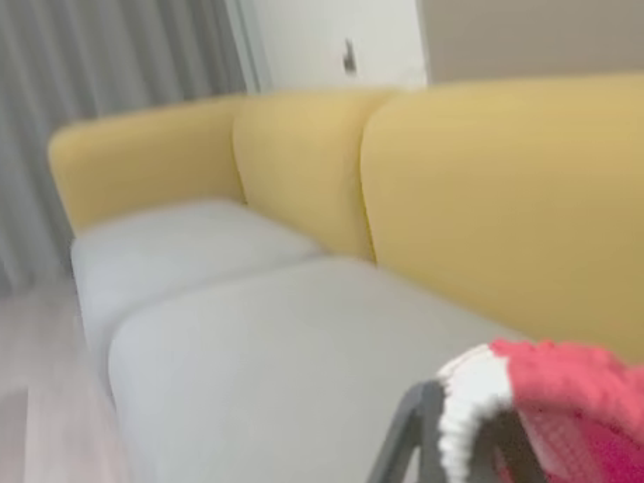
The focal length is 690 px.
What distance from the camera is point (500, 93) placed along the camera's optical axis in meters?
1.179

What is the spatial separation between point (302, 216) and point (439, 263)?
2.724 ft

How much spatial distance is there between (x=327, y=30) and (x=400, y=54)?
1.746ft

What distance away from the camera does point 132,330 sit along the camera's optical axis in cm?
138.8

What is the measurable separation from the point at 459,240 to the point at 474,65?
584 millimetres

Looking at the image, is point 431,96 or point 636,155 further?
point 431,96

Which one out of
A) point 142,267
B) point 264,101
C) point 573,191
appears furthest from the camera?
point 264,101

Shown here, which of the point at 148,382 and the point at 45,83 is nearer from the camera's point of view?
the point at 148,382

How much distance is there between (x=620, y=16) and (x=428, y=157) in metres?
0.406

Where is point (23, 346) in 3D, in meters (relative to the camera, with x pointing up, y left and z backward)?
(-0.375, 1.029, -2.583)

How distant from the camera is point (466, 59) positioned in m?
1.667

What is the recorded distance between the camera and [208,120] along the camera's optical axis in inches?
107.48

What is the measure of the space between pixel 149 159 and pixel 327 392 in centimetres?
197.0

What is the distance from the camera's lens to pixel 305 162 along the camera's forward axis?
6.413 ft

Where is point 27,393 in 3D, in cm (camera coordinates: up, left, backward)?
(-44.9, 84.6, -212.6)

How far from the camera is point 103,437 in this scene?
1.756 m

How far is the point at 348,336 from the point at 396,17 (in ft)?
3.817

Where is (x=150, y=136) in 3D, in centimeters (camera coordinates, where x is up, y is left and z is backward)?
(36.4, 59.6, -269.7)

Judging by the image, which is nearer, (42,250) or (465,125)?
(465,125)

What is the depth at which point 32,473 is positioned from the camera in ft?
5.408

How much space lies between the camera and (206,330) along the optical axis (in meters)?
1.217

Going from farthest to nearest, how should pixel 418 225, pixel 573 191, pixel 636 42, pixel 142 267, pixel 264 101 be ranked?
pixel 264 101 > pixel 142 267 > pixel 418 225 > pixel 636 42 > pixel 573 191

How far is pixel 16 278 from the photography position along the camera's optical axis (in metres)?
3.480
